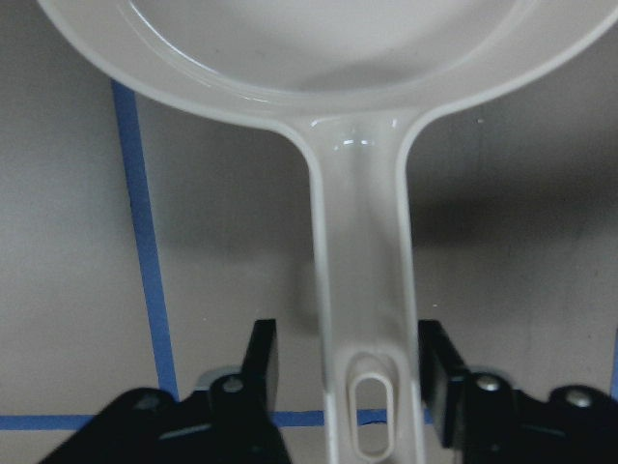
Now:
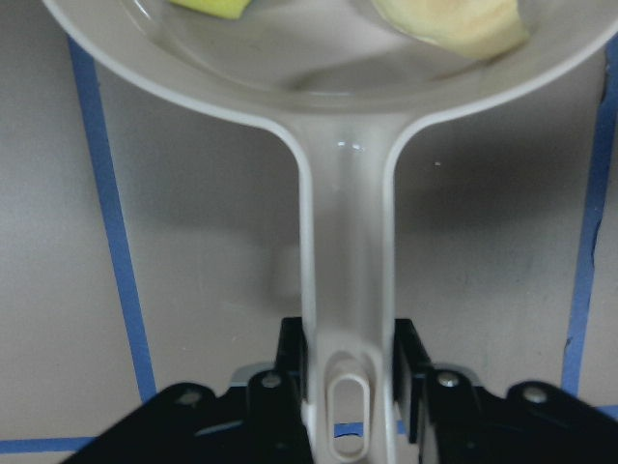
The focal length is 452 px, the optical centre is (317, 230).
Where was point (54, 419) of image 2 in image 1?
[67, 394]
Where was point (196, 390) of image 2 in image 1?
on the gripper
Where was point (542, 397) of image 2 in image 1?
on the gripper
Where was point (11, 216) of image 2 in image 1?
[32, 172]
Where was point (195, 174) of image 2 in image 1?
[222, 130]
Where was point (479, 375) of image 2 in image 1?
[521, 360]
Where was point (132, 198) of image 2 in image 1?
[156, 155]
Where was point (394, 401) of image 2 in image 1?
moved
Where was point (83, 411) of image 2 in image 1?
[97, 386]
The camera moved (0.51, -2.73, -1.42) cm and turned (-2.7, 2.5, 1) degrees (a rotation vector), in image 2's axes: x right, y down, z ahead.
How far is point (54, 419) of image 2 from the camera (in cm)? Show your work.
Same point in image 1: (67, 394)
Lens distortion: small
With the camera's turn undone = (67, 394) rotated by (2.7, -2.5, -1) degrees = (48, 379)
Parallax in y = 379 − 419 = -40 px
Pixels from centre = 379 − 230 = 149 px
Depth = (focal length × move down − pixels from centre × move ahead) ÷ parallax = (452 × (-2.73) − 149 × (-1.42)) ÷ (-40) = (-1233.96 − (-211.58)) ÷ (-40) = -1022.38 ÷ (-40) = 25.6 cm
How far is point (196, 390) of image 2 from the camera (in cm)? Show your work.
Same point in image 1: it moves with the camera, so can't triangulate
Depth ≈ 10.5 cm
